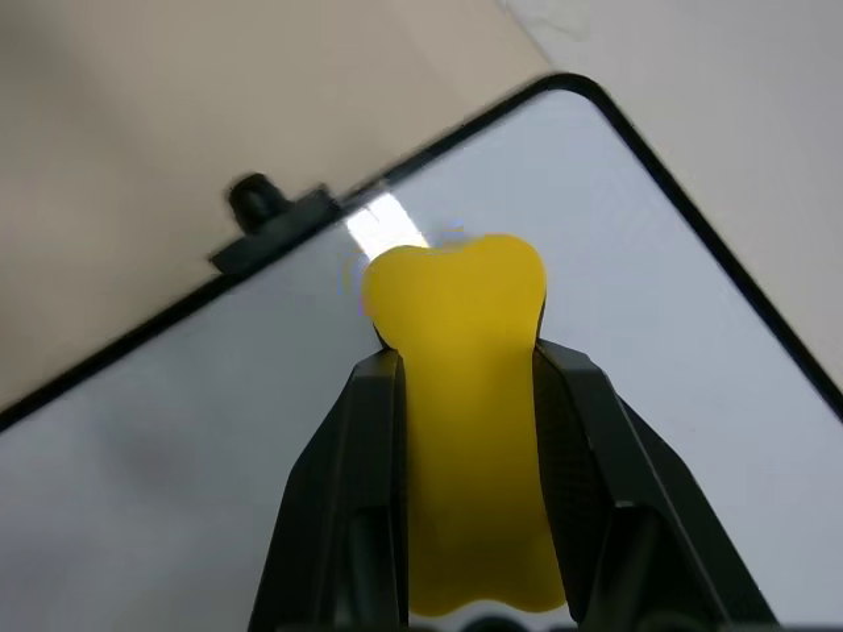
The side knob at pixel (x=258, y=202) measures 0.01 metres across.
The distance from the camera to the eraser at pixel (x=461, y=396) is 0.09 metres.
